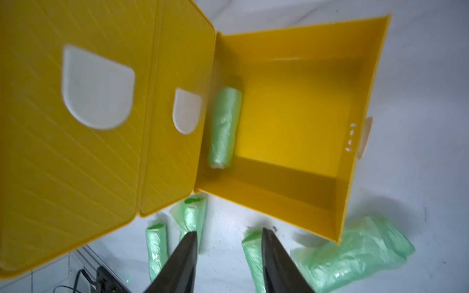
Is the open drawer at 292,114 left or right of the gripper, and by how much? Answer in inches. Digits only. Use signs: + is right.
3
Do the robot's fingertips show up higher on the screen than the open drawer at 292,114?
no
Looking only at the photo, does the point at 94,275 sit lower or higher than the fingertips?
lower
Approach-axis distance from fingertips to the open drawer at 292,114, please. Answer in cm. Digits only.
16
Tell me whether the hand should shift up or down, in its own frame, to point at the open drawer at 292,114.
up
